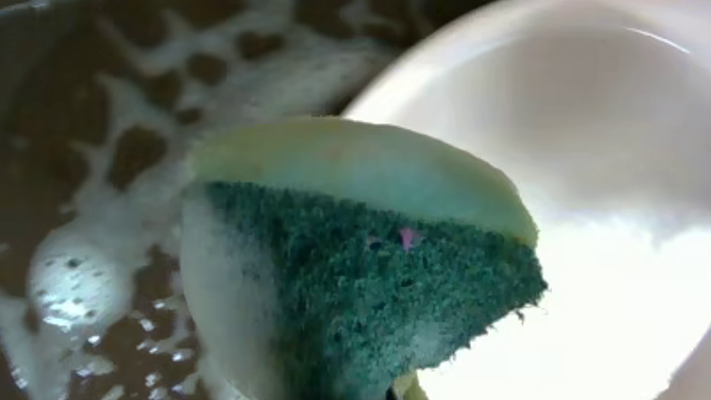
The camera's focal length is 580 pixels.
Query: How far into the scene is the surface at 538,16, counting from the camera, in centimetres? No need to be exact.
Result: 16 cm.
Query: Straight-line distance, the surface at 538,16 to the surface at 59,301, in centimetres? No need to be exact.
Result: About 16 cm apart.
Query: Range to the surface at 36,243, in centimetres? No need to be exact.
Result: Somewhere near 16 cm.
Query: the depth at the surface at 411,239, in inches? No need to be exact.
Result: The surface at 411,239 sits about 3 in away.
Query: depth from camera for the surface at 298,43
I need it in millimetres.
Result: Close to 159 mm.
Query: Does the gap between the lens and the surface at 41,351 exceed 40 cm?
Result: no
